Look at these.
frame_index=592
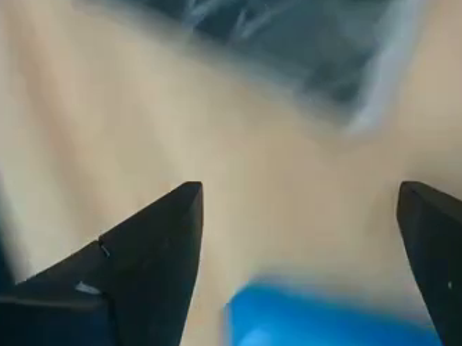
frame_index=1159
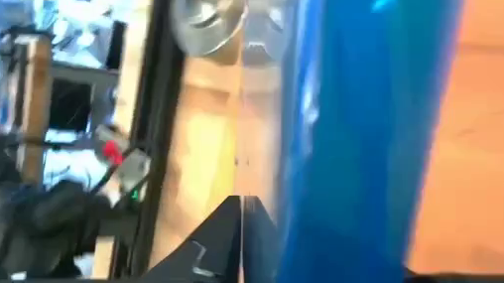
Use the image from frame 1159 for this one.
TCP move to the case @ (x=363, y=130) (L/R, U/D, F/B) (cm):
right by 0.7, up by 4.4 and back by 5.3
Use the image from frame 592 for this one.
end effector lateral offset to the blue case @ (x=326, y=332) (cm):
right by 0.5
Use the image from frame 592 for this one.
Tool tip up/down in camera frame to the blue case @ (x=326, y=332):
down
